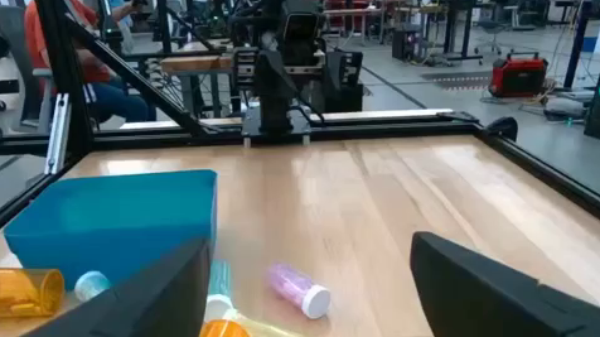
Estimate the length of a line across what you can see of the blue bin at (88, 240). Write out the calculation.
Actual size ≈ 18.0 cm
Opposite edges: (5, 238), (215, 223)
Apparent size = √((215 − 5)² + (238 − 223)²) = 211 px
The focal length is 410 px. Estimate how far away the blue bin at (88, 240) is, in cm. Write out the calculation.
Depth = focal length × actual size ÷ apparent size = 410 × 18.0 ÷ 211 = 35.0 cm
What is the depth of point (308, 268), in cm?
40.5
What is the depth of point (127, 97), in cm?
242.6
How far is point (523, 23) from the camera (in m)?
4.432
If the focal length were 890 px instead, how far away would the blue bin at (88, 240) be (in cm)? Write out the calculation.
Depth = focal length × actual size ÷ apparent size = 890 × 18.0 ÷ 211 = 75.9 cm
